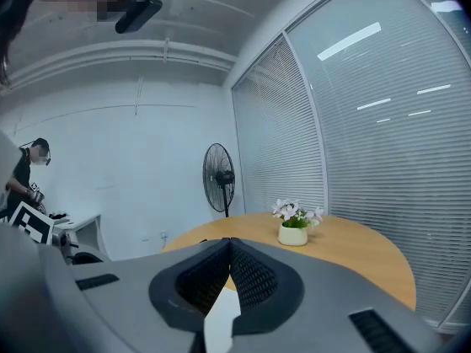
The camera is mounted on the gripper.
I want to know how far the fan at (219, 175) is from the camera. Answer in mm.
1432 millimetres
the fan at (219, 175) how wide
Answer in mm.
376 millimetres
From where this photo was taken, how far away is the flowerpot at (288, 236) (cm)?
46.5 centimetres
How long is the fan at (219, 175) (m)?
0.806 metres
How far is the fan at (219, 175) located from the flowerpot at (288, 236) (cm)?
105.9 centimetres
